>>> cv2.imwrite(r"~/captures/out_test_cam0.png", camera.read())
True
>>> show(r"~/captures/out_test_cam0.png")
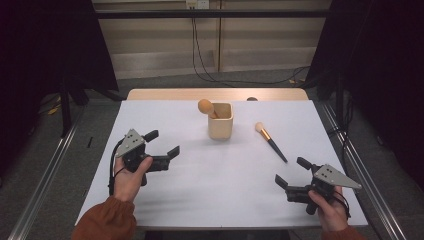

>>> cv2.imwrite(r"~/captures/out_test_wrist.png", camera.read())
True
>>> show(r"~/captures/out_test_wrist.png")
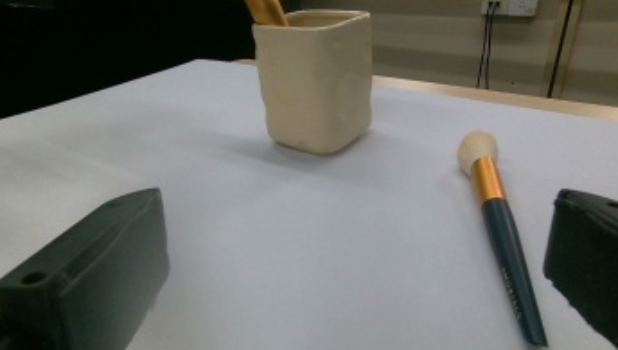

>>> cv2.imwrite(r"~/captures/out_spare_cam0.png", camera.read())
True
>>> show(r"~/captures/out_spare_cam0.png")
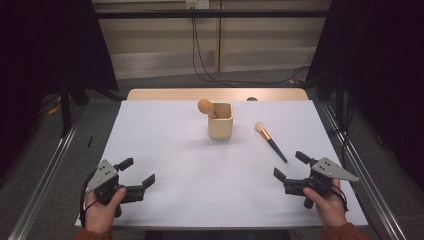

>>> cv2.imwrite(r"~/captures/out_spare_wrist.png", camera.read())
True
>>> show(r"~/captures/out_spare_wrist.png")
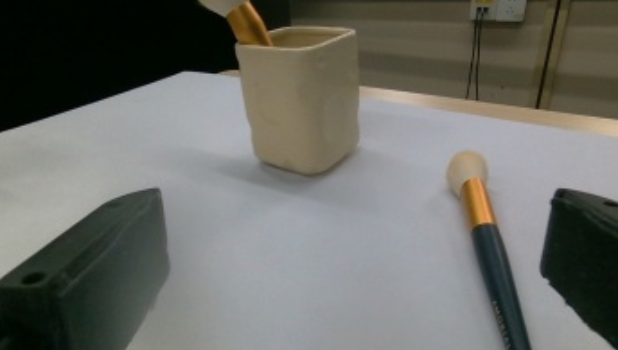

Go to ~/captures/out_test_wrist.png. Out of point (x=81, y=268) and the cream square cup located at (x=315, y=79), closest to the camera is point (x=81, y=268).
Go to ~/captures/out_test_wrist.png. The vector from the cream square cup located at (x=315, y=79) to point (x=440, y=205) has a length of 133 millimetres.
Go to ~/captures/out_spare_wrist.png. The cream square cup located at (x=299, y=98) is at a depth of 293 millimetres.
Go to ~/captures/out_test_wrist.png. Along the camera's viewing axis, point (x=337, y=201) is 282 millimetres out.
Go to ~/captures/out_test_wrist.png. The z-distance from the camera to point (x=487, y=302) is 193 millimetres.
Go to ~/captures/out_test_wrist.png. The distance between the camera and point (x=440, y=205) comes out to 267 millimetres.
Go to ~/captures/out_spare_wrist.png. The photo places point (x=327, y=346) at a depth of 190 millimetres.
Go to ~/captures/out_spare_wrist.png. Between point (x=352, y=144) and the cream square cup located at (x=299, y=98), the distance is 82 millimetres.
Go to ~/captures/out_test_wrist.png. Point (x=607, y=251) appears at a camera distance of 67 millimetres.
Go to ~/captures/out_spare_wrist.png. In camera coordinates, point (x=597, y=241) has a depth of 69 millimetres.
